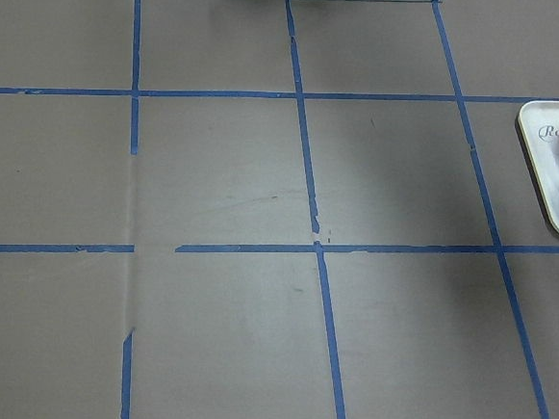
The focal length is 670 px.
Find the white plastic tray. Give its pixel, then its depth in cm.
(543, 124), 97.6 cm
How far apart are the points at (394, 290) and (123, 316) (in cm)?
33.8
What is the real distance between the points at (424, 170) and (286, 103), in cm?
21.4
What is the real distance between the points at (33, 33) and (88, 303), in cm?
43.4
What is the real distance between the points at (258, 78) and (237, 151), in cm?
12.7
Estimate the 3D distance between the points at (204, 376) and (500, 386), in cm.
35.0
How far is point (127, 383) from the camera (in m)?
0.770
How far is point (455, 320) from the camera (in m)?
0.827
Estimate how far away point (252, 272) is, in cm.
84.3
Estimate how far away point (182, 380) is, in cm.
77.4
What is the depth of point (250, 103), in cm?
97.3
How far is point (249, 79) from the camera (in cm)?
99.1
